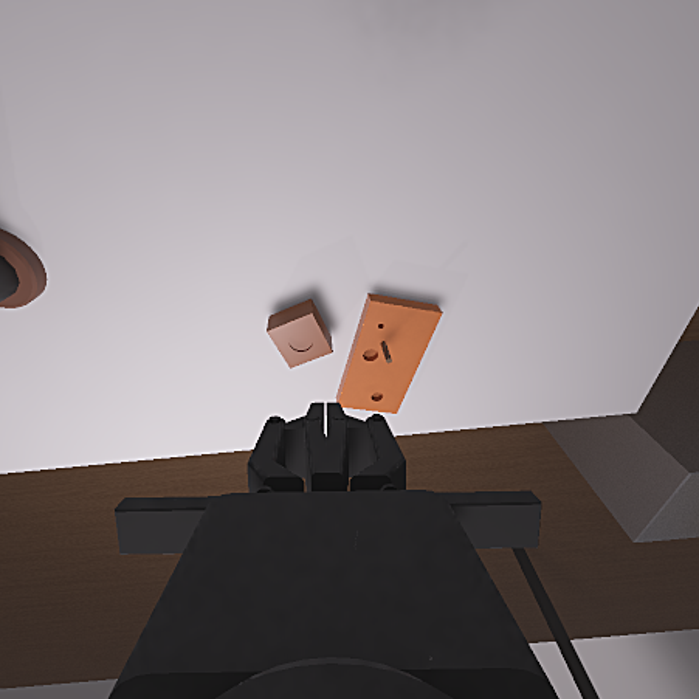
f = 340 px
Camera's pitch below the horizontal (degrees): 54 degrees
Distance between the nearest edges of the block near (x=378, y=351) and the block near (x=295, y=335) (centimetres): 3 cm
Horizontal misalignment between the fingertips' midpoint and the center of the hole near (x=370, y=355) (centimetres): 16 cm
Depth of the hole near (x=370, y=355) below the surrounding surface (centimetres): 1 cm
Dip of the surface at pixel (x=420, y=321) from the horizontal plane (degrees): 0 degrees
